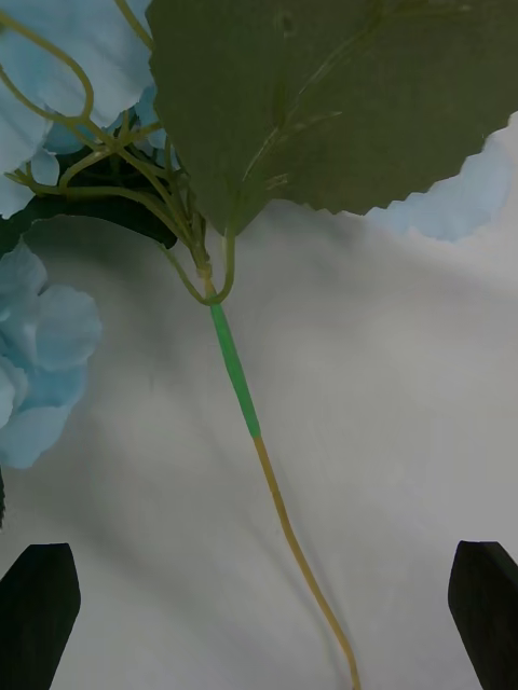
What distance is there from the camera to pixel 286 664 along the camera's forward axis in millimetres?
176

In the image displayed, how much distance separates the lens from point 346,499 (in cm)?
17.0

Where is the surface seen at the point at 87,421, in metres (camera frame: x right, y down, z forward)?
(-0.072, 0.032, 0.184)

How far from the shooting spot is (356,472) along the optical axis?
0.169 meters

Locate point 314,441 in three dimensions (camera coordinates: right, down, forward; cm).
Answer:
(2.5, 3.8, 17.1)

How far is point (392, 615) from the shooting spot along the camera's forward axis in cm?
16.9

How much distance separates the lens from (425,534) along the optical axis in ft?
0.546

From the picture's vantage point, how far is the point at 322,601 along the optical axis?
0.173 meters

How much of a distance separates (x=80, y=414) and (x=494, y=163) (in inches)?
7.66

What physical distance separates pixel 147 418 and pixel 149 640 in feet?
0.324

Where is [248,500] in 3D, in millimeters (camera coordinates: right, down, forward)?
(-2, 64, 175)

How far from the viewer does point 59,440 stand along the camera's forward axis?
0.186 meters

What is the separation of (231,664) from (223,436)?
0.099m

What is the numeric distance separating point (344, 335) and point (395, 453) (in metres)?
0.051

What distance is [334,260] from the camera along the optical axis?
16.7 cm

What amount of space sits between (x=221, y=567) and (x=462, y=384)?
12.4cm

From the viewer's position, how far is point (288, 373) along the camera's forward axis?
171mm

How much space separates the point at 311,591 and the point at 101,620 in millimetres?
95
